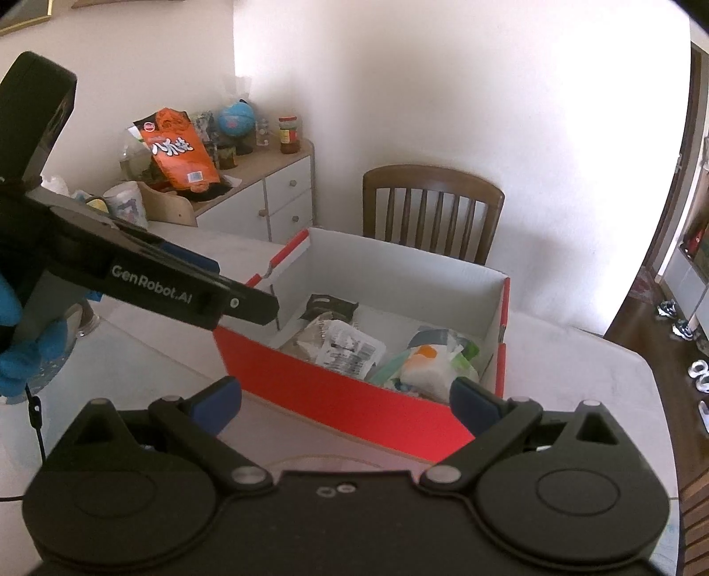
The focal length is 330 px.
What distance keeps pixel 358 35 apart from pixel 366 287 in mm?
899

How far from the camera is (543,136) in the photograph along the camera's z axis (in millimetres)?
777

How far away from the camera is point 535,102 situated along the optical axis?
726mm

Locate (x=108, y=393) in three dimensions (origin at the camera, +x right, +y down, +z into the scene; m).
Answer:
(-0.319, 0.119, 0.344)

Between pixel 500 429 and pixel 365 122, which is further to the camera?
pixel 365 122

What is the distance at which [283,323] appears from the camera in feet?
1.455

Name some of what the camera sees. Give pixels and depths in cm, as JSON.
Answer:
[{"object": "box", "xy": [337, 399], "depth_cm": 28.3}, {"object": "orange snack bag", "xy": [182, 151], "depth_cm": 62.6}]

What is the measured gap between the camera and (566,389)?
35.9 cm

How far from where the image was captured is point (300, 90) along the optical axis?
3.247 ft

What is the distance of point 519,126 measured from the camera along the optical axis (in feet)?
2.607

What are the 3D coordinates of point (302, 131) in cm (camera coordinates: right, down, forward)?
(-16.7, -63.5, 108.9)

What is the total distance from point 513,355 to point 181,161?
0.779 m

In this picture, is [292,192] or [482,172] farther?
[292,192]

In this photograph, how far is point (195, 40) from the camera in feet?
2.509

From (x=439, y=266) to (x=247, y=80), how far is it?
3.751 ft

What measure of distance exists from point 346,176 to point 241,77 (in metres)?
0.597

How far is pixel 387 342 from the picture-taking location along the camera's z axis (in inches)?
16.86

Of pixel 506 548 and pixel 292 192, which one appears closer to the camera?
pixel 506 548
